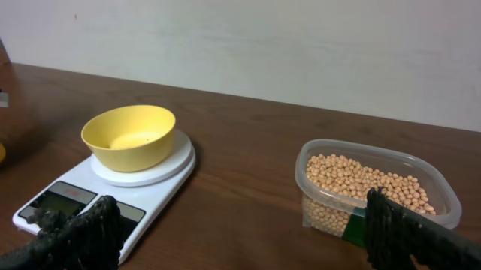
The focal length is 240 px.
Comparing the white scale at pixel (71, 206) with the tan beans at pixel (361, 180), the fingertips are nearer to the tan beans.
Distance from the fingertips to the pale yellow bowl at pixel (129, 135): thirty-two centimetres.
